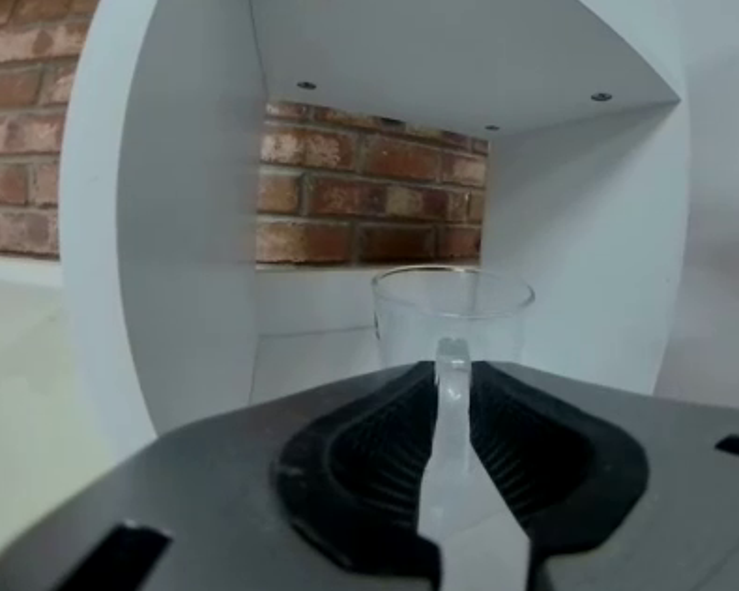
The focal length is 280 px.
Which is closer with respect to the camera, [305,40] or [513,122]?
[305,40]

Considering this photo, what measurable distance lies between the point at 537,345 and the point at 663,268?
0.155m

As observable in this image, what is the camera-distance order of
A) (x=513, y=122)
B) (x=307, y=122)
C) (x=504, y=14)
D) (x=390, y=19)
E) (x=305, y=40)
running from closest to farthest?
1. (x=504, y=14)
2. (x=390, y=19)
3. (x=305, y=40)
4. (x=513, y=122)
5. (x=307, y=122)

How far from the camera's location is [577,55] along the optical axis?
3.39 inches

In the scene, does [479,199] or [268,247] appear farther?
[479,199]

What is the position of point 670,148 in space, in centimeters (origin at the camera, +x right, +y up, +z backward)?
(20.0, 9.0, -10.3)

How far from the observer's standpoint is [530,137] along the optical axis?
0.749ft

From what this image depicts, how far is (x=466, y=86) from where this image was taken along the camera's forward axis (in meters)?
0.161

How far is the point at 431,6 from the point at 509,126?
0.194 metres

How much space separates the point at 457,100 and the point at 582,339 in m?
0.244

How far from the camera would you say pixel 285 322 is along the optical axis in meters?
0.317

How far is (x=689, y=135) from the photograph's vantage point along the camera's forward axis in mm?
88

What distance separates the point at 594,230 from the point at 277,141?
1.178ft

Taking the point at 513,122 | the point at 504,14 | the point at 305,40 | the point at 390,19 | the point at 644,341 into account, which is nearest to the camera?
the point at 504,14

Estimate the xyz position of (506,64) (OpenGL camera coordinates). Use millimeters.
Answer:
(75, 136, -117)

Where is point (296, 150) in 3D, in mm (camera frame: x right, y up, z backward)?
(-98, 173, -327)

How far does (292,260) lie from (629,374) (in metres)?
0.377

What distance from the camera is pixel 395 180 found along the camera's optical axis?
14.62 inches

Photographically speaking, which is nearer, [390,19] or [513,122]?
[390,19]

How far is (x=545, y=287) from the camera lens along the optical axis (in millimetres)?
248

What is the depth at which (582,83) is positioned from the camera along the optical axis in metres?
0.111

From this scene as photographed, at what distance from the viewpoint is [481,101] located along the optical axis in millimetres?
182

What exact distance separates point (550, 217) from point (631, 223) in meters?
0.083
